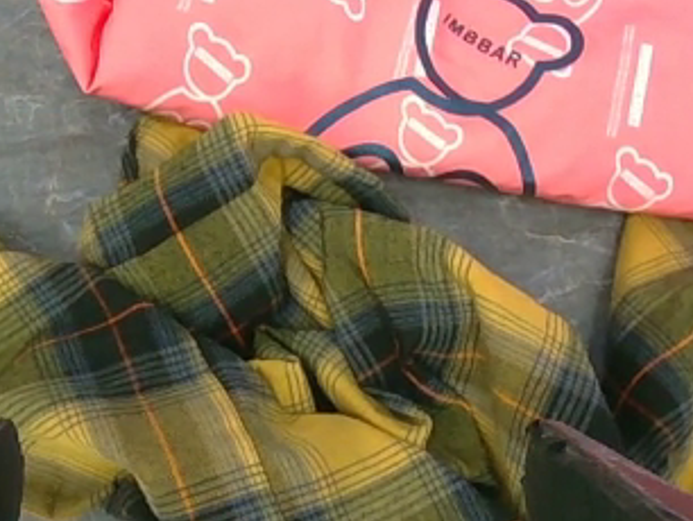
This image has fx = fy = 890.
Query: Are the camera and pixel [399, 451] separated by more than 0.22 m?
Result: Yes
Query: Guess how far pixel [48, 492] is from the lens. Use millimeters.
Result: 341 mm
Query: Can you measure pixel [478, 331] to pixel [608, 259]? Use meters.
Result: 0.129 m
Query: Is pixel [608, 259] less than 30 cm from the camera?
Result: No
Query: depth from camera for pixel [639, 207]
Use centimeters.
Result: 44.2 cm
